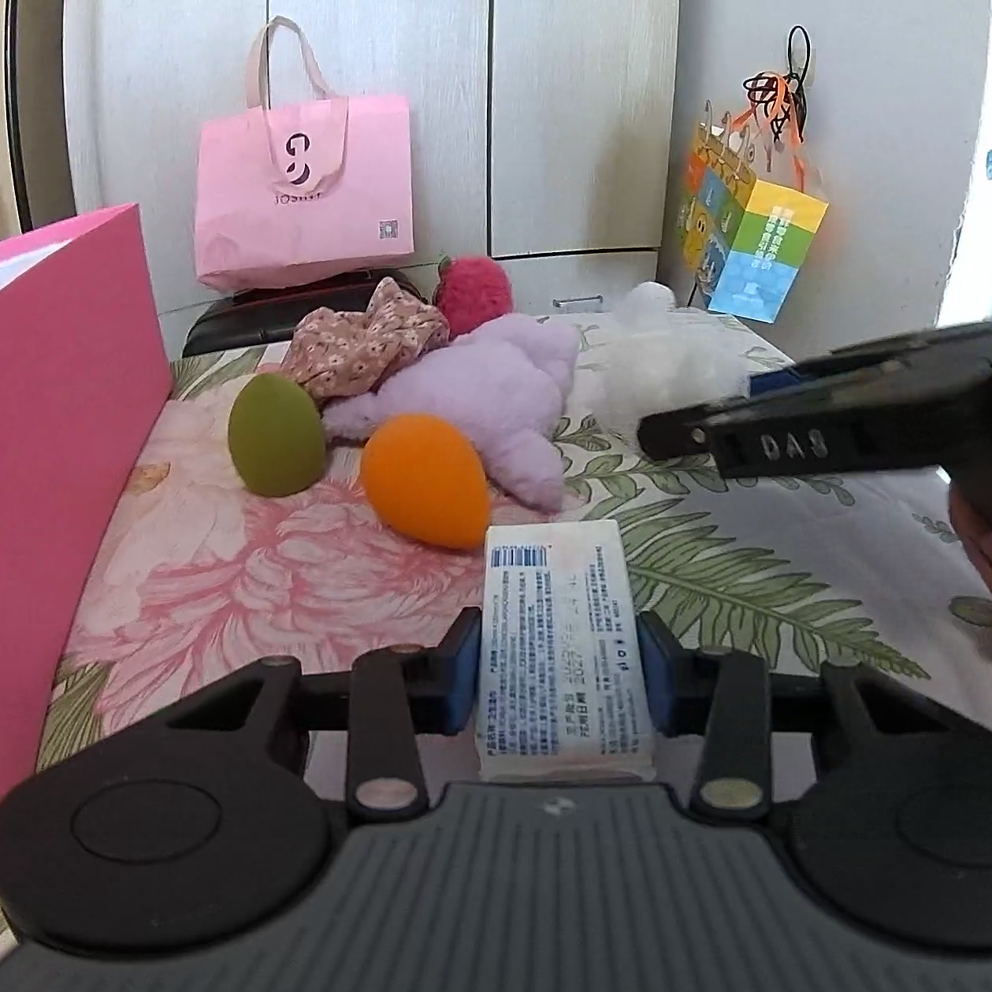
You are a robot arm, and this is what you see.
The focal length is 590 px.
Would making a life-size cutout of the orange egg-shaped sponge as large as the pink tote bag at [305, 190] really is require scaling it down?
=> No.
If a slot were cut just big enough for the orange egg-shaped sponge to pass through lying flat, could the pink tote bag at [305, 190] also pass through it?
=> No.
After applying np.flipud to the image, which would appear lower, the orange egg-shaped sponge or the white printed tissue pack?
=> The orange egg-shaped sponge.
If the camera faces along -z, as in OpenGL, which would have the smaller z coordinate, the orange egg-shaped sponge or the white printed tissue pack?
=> The orange egg-shaped sponge.
